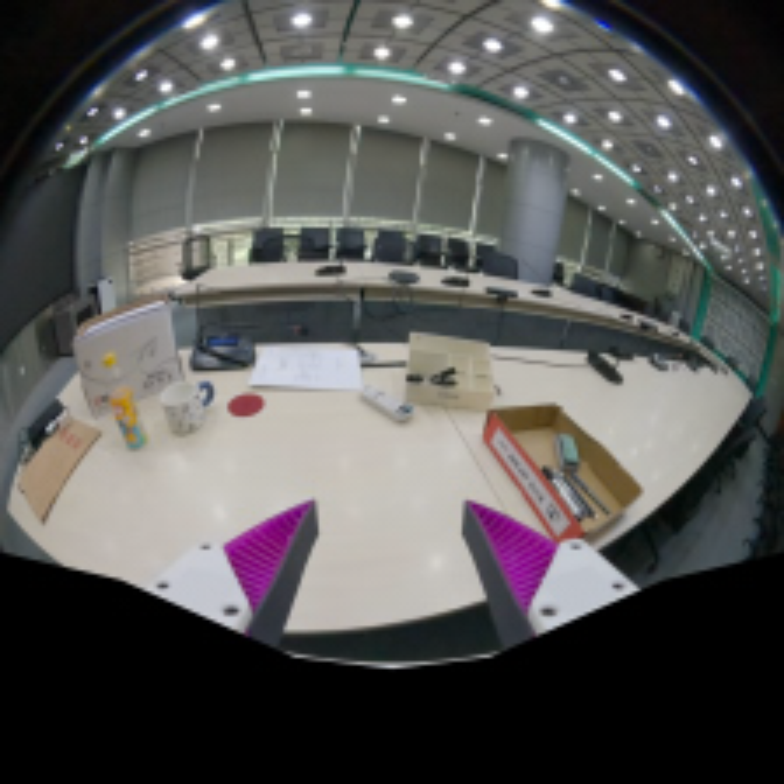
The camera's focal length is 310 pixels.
Could you tell me whether the small cardboard box at pixel column 428, row 355 would fit into a gap 400 mm wide? yes
Checking: how far is the small cardboard box at pixel column 428, row 355 from my camera right now? It's about 784 mm away.
